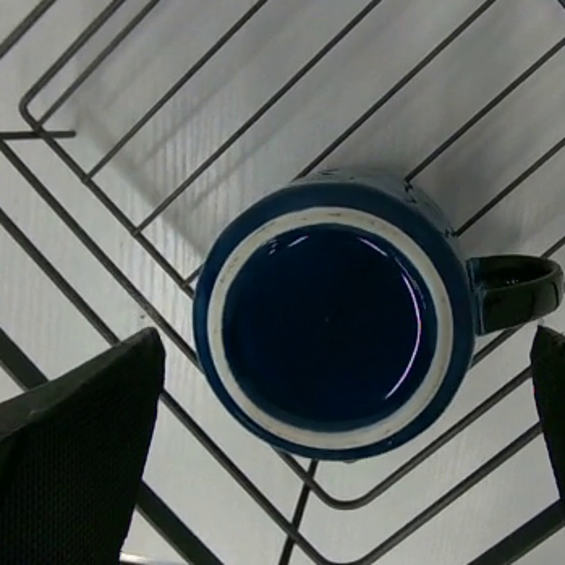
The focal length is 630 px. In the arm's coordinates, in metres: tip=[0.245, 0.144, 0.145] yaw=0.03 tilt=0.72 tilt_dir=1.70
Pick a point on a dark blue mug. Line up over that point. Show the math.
Dark blue mug: at (342, 308)
Spot straight below the gripper: (352, 311)
Gap right in the image ≈ -0.003 m
Gap up in the image ≈ 0.000 m
Image right, in the arm's axes = (cos(yaw), sin(yaw)) = (cos(0.03), sin(0.03)) = (1.000, 0.030)
Image up, in the arm's axes = (-sin(yaw), cos(yaw)) = (-0.030, 1.000)
Move = gap right × image right + gap up × image up = -0.003 × (1.000, 0.030) + 0.000 × (-0.030, 1.000) = (-0.003, 0.000) m
New position = tip + move = (0.245, 0.144) + (-0.003, 0.000) = (0.242, 0.144) m
Length of the move = √((-0.003)² + 0.000²) = 0.003 m
Lined up already (within 0.02 m)? 0.003 < 0.02, so yes
